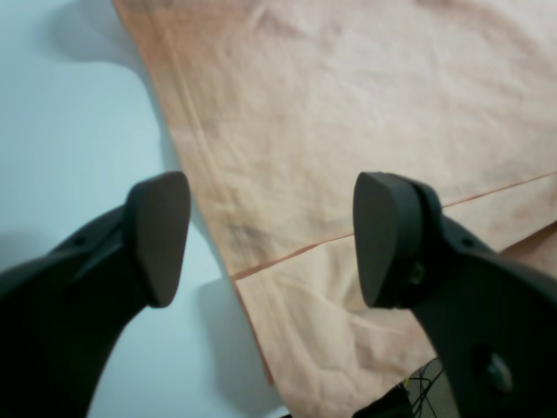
Operator: What's the depth of the t-shirt at pixel <366, 104> in this frame? Round it.
Robot: About 20 cm from the camera.
Operator: Quick one: depth of pixel <184, 305>? Round it.
Robot: Roughly 21 cm.
Operator: camera to pixel <68, 160> distance pls
Round it.
Robot: Maybe 19 cm.
Operator: Is pixel <141, 147> less than 10 cm away from where the picture was taken? (yes/no)
Robot: no
Operator: How far away does pixel <412, 90> sit from the point where this was shot? Round it.
Robot: Pixel <412, 90> sits about 21 cm away.
Operator: Estimate how far pixel <259, 224> lies from the t-shirt at pixel <366, 104> in the physical scene. Round it.
Robot: roughly 10 cm
Operator: How much distance separates the camera from pixel <259, 224>? Round it.
Robot: Its depth is about 20 cm.
Operator: Range to pixel <516, 38>? Round it.
Robot: 22 cm or so.
